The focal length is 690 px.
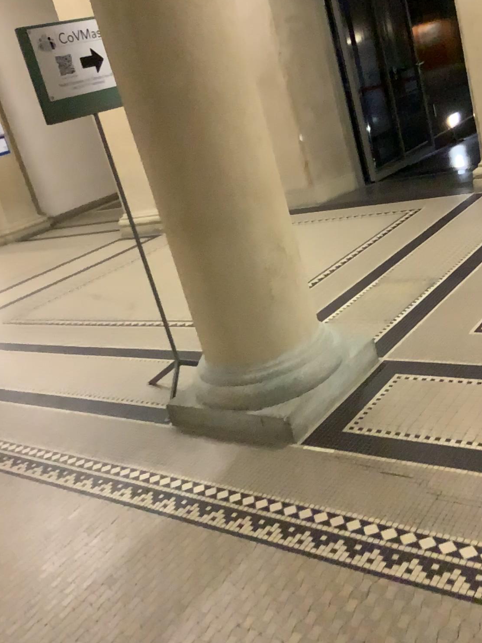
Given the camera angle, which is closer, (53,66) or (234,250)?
(234,250)

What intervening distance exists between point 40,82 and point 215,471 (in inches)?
70.7

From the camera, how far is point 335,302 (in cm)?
412

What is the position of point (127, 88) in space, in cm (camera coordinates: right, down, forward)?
(-43, -89, 262)

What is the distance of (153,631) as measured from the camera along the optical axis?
201cm

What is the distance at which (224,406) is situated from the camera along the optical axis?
296cm

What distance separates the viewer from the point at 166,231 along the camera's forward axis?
282cm

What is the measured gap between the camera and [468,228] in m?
4.85

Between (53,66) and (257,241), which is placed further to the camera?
(53,66)

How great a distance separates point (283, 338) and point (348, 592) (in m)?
1.18

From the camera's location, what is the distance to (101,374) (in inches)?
163

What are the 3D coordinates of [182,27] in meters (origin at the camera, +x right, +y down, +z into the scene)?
(-0.21, -1.07, 2.48)

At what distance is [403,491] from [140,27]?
187cm

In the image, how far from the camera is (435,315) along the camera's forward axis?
352 cm

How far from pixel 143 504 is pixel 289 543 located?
0.69 metres

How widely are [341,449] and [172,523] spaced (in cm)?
67

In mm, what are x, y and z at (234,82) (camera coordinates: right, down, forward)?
(-24, -915, 2611)

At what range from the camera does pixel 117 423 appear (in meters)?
3.44

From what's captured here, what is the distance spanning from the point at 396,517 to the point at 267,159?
145cm

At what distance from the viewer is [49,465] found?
3.20 metres
